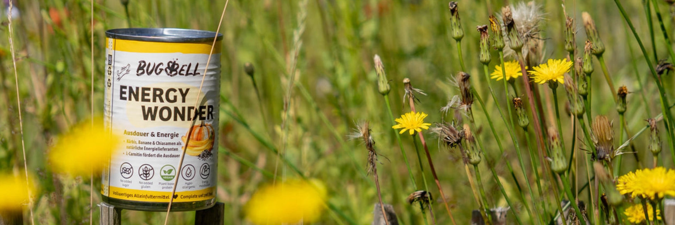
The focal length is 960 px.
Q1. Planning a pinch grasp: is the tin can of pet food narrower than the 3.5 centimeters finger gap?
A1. No.

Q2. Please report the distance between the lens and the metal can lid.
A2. 61.4 centimeters.

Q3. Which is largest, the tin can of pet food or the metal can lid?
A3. The tin can of pet food.

